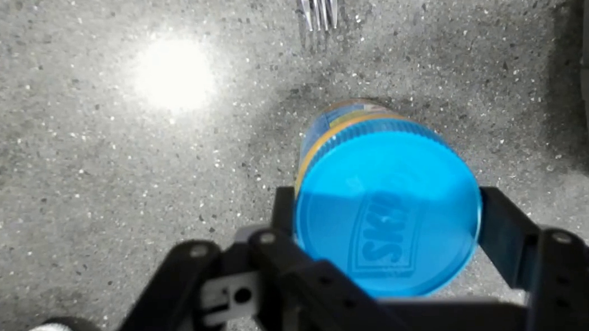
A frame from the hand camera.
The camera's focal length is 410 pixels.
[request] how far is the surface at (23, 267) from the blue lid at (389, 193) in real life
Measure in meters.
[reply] Approximately 0.290 meters
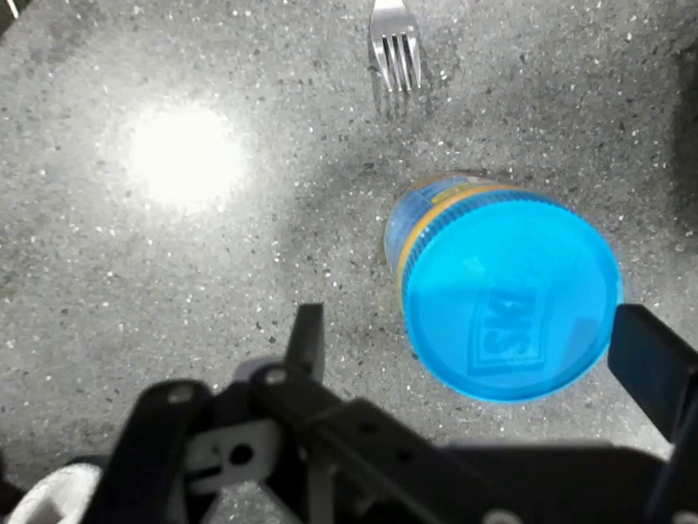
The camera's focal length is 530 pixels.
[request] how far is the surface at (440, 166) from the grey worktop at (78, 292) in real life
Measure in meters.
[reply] Approximately 0.218 meters
